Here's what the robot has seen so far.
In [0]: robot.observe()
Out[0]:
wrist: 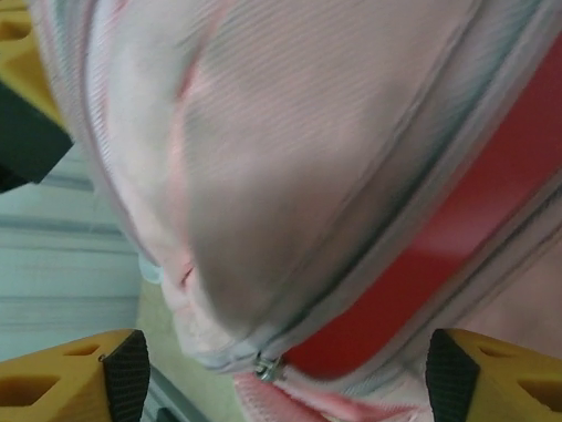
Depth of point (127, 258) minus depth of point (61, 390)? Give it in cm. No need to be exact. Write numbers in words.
sixty-six centimetres
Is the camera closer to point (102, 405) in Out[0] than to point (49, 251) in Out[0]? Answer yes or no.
yes
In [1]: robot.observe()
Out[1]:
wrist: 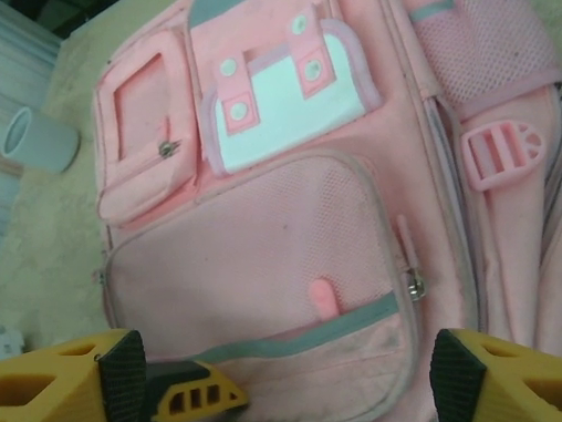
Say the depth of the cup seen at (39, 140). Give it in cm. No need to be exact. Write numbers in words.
fifty-eight centimetres
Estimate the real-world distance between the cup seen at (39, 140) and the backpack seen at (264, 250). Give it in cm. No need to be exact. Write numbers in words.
forty-seven centimetres
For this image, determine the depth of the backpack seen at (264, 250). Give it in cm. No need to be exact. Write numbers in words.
twenty-five centimetres
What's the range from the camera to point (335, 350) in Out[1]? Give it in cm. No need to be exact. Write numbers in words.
twenty-one centimetres
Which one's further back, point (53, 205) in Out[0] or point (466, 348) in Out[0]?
point (53, 205) in Out[0]
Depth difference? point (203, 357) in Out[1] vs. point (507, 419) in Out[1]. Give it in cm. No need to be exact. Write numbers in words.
twenty centimetres
